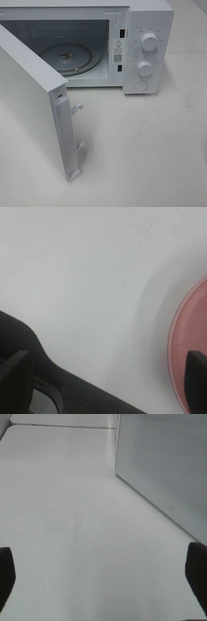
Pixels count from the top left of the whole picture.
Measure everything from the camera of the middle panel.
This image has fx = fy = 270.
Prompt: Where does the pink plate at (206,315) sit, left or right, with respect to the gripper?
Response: Right

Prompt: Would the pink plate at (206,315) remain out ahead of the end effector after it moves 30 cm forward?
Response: Nope

